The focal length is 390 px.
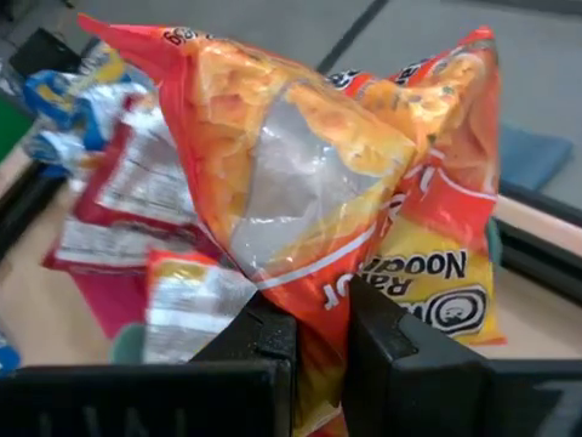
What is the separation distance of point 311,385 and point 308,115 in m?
0.06

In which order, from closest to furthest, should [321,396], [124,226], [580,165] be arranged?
[321,396] → [124,226] → [580,165]

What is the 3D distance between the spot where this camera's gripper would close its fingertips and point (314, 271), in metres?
0.03

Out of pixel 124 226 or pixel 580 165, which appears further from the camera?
pixel 580 165

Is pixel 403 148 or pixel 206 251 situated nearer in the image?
pixel 403 148

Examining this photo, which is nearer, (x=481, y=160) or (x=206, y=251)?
(x=481, y=160)

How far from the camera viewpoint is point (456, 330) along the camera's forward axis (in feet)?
0.37

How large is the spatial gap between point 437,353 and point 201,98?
0.209ft

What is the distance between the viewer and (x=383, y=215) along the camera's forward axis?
85 mm

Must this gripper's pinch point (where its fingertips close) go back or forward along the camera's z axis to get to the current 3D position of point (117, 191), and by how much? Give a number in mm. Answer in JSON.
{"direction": "forward", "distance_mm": 131}

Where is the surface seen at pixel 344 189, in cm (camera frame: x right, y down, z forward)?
(1.1, -0.6, 7.9)

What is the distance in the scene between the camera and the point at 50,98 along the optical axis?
0.39 meters

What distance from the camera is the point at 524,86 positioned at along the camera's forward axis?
48.10 inches

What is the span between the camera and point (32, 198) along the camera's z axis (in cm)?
48.0

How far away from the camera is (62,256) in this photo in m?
0.30

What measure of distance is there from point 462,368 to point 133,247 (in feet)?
0.97

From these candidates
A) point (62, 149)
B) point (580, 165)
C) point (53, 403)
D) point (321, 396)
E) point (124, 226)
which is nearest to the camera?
point (53, 403)

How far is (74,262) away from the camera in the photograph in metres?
0.30

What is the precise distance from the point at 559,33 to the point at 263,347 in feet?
5.19

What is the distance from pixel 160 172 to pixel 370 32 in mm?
1574

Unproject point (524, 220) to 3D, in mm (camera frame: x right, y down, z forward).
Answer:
(138, 1, 238)

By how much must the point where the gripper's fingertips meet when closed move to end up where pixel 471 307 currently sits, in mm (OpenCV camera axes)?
(41, 6, 0)

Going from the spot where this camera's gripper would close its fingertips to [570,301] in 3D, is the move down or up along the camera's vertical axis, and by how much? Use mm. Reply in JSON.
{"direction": "down", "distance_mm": 27}

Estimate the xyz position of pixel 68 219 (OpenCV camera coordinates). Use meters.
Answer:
(-0.169, 0.000, 0.298)

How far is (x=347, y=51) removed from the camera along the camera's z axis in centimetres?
161.4

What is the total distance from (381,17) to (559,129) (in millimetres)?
848

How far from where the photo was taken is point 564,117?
3.712ft
